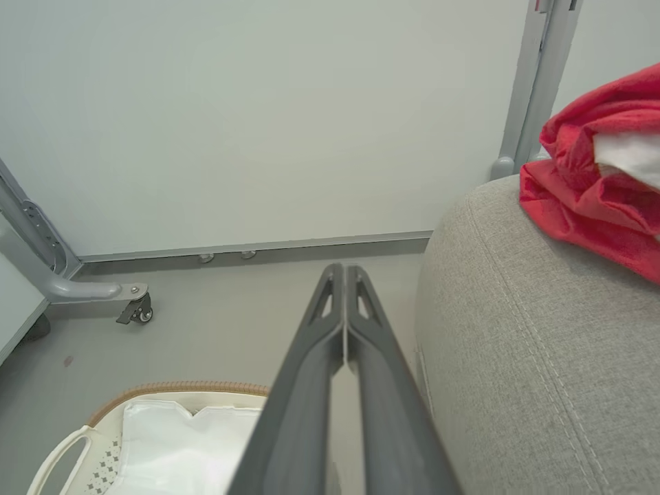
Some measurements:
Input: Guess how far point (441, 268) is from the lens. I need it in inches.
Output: 14.2 inches.
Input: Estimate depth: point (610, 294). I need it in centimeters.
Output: 22.3 centimeters.
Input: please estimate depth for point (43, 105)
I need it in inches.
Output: 22.7 inches.
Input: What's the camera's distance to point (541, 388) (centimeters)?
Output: 20.9 centimeters.
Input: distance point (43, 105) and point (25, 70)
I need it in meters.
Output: 0.059 meters.
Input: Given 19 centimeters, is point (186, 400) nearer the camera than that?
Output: No.
